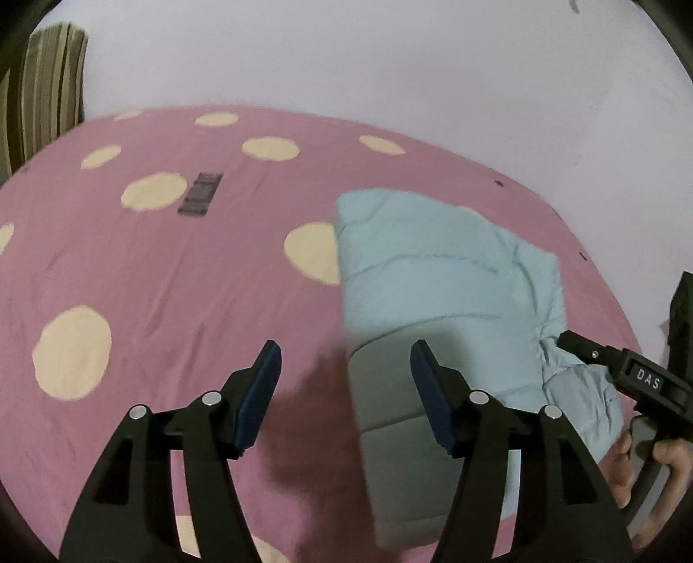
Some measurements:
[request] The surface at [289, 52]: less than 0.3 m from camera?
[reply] no
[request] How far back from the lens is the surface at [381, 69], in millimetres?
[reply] 518 mm
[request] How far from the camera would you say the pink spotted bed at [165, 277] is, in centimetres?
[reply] 20.2 cm
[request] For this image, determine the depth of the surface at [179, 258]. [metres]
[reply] 0.221 m
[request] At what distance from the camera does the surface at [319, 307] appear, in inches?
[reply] 9.1 in
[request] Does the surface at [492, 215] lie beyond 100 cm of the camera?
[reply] no
